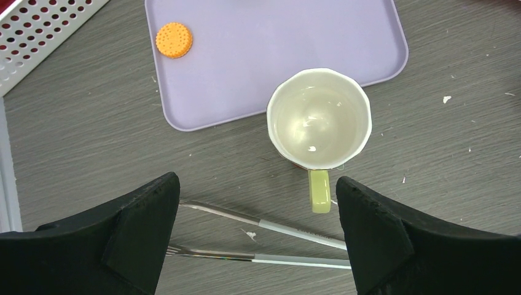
**Question:** If a sideways scanning beam hits the orange cookie after the mug, is it travelling toward the left or right? Return JSON.
**Answer:** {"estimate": "left"}

**Question:** From the camera's perspective, is 'to the left of the mug' a wrong description of where the orange cookie is? Return JSON.
**Answer:** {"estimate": "no"}

